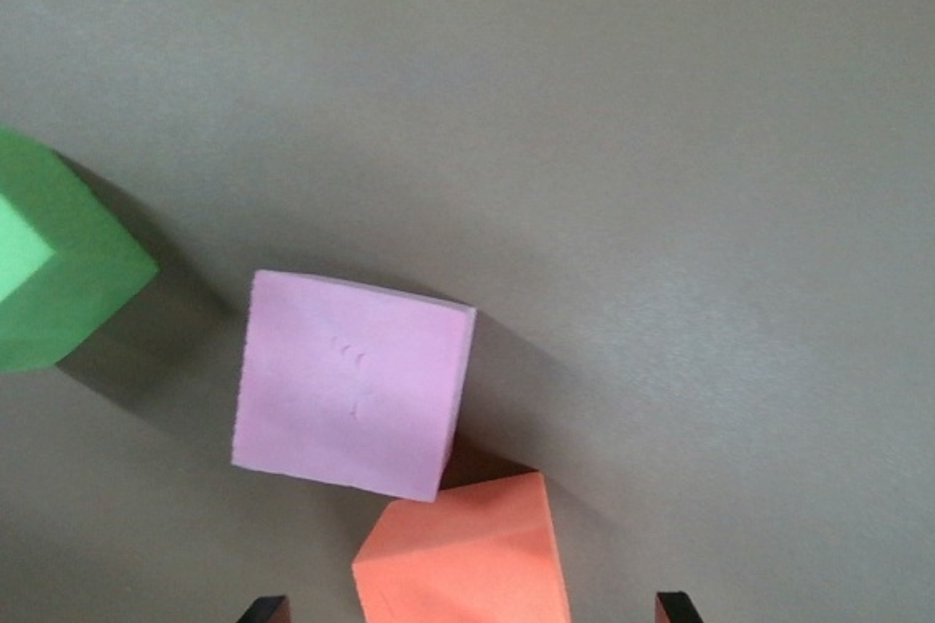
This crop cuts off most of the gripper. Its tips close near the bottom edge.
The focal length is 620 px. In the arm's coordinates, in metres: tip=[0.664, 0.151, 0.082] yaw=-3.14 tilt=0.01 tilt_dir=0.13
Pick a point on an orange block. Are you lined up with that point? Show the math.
Orange block: at (460, 586)
Spot straight below the gripper: (480, 560)
Gap right in the picture: about -0.007 m
Gap up in the picture: about -0.008 m
Picture right, in the arm's axes = (cos(yaw), sin(yaw)) = (cos(-3.14), sin(-3.14)) = (-1.000, -0.002)
Picture up, in the arm's axes = (-sin(yaw), cos(yaw)) = (0.002, -1.000)
Move = gap right * picture right + gap up * picture up = -0.007 * (-1.000, -0.002) + (-0.008) * (0.002, -1.000) = (0.007, 0.008) m
Goal = tip + move = (0.664, 0.151) + (0.007, 0.008) = (0.671, 0.159) m
Length of the move = sqrt(0.007^2 + 0.008^2) = 0.011 m
Lined up (within 0.02 m)? 0.011 < 0.02, so yes
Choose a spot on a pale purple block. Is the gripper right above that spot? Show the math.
Pale purple block: at (354, 367)
Spot straight below the gripper: (480, 560)
Gap right in the picture: about -0.036 m
Gap up in the picture: about 0.060 m
Picture right, in the arm's axes = (cos(yaw), sin(yaw)) = (cos(-3.14), sin(-3.14)) = (-1.000, -0.002)
Picture up, in the arm's axes = (-sin(yaw), cos(yaw)) = (0.002, -1.000)
Move = gap right * picture right + gap up * picture up = -0.036 * (-1.000, -0.002) + 0.060 * (0.002, -1.000) = (0.036, -0.060) m
Goal = tip + move = (0.664, 0.151) + (0.036, -0.060) = (0.700, 0.091) m
Length of the move = sqrt(0.036^2 + (-0.060)^2) = 0.070 m
Lined up (within 0.02 m)? 0.070 >= 0.02, so no
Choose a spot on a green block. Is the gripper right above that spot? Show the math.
Green block: at (72, 266)
Spot straight below the gripper: (480, 560)
Gap right in the picture: about -0.126 m
Gap up in the picture: about 0.091 m
Picture right, in the arm's axes = (cos(yaw), sin(yaw)) = (cos(-3.14), sin(-3.14)) = (-1.000, -0.002)
Picture up, in the arm's axes = (-sin(yaw), cos(yaw)) = (0.002, -1.000)
Move = gap right * picture right + gap up * picture up = -0.126 * (-1.000, -0.002) + 0.091 * (0.002, -1.000) = (0.126, -0.091) m
Goal = tip + move = (0.664, 0.151) + (0.126, -0.091) = (0.790, 0.060) m
Length of the move = sqrt(0.126^2 + (-0.091)^2) = 0.155 m
Lined up (within 0.02 m)? 0.155 >= 0.02, so no
